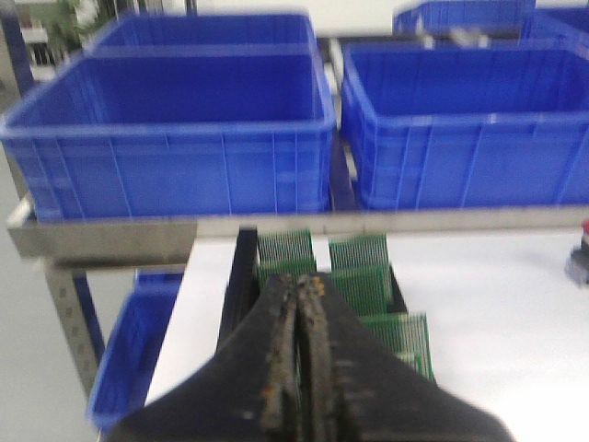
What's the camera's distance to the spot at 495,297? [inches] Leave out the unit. 20.9
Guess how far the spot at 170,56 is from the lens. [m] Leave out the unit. 0.808
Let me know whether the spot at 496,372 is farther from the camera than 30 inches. no
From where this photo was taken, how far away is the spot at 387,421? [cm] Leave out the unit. 5.7
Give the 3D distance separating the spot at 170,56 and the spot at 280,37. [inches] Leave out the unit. 14.5
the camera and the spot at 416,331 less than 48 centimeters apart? yes
